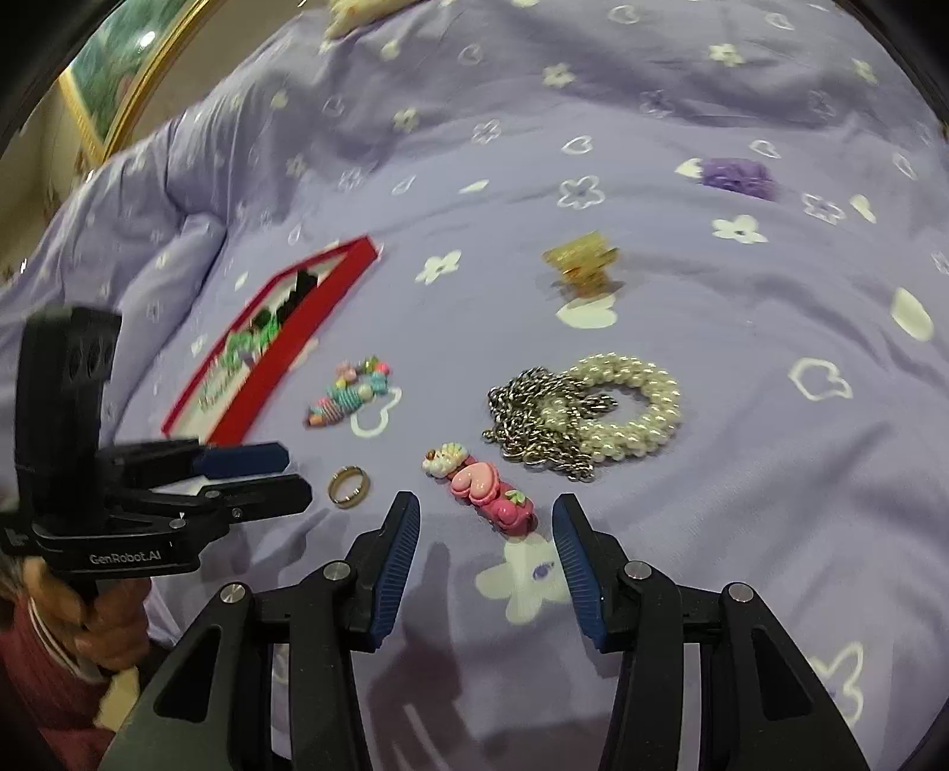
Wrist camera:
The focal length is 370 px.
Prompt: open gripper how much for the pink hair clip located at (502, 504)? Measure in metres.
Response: 0.017 m

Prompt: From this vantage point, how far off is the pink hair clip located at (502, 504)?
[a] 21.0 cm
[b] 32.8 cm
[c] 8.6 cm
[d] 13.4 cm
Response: d

